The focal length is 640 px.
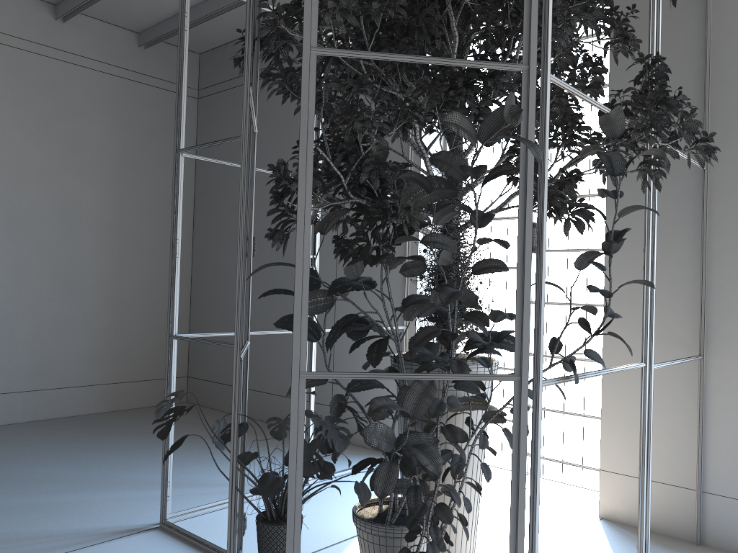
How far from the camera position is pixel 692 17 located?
12.9ft

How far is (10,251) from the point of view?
637 cm

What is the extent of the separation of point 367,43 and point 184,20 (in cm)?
169

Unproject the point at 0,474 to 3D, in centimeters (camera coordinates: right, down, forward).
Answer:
(-273, 147, 473)

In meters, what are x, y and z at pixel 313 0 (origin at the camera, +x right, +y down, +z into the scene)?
(-0.19, -0.94, 2.16)

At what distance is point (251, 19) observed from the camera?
2.53 m

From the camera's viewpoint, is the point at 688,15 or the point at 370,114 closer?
the point at 370,114

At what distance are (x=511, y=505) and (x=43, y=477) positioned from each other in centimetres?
387

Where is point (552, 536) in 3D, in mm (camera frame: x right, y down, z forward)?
(1109, 1571, 3864)

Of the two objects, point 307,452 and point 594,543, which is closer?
point 307,452

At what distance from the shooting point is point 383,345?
2.99 m

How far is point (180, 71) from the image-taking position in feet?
12.7

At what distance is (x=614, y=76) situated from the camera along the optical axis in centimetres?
425

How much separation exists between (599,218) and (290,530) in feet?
12.0

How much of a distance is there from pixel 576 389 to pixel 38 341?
527 centimetres

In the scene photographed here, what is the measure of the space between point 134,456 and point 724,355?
4.48 metres

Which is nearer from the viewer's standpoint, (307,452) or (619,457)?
(307,452)

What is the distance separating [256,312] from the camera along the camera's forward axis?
7025mm

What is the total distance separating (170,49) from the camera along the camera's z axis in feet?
25.1

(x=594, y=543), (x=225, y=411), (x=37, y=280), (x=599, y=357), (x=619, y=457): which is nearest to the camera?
(x=599, y=357)

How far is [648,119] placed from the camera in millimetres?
2791

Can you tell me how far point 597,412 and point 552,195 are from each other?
99.2 inches

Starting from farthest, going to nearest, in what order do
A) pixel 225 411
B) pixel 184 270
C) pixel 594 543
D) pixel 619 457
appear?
pixel 184 270
pixel 225 411
pixel 619 457
pixel 594 543
